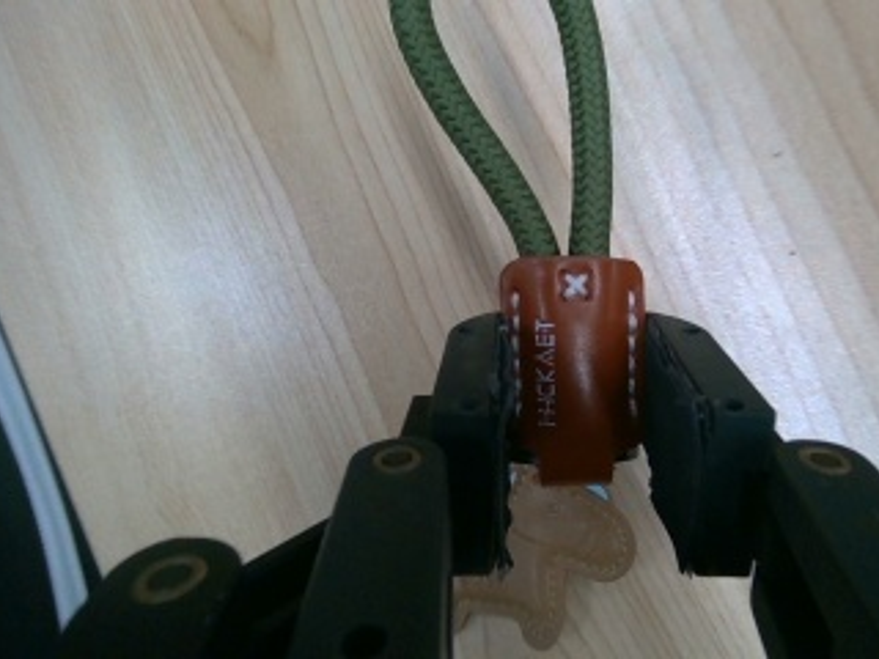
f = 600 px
[INFO] the orange tag at 569,295 real-world length: 3.2 centimetres
[INFO] breadth of the orange tag at 569,295: 1.9 centimetres
[INFO] camera-to-orange tag at 569,295 distance: 8.2 centimetres
